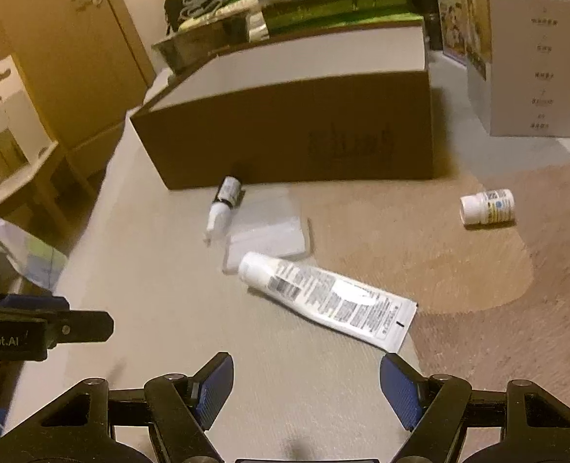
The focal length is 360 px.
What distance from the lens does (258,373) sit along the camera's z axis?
24.6 centimetres

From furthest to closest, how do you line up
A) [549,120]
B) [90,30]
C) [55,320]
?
1. [90,30]
2. [549,120]
3. [55,320]

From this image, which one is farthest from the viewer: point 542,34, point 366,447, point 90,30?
point 90,30

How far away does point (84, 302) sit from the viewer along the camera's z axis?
1.204 feet

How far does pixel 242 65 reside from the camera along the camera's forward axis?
57.1cm

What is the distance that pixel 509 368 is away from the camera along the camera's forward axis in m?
0.191

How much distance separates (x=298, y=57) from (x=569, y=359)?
1.759ft

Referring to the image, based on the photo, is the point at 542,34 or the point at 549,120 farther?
the point at 549,120

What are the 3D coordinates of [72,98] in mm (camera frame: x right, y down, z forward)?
(-1185, -773, 1697)

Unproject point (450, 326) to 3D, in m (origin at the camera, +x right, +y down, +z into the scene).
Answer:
(0.115, 0.064, 0.229)

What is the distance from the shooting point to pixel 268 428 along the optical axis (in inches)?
8.37

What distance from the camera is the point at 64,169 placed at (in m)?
1.523

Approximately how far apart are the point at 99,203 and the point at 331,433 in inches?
20.07

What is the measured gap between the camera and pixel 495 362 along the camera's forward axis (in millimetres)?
198

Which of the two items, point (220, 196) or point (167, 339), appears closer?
point (167, 339)

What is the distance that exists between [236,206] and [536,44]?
388 millimetres

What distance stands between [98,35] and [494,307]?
6.671 ft

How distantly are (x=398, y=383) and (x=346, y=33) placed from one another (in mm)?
518

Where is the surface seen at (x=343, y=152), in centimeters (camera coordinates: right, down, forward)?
(5.9, -8.0, 36.1)

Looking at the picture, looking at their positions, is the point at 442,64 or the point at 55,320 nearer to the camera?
the point at 55,320

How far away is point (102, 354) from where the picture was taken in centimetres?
30.1

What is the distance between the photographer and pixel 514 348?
0.655 feet

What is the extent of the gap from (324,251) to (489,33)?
0.295m
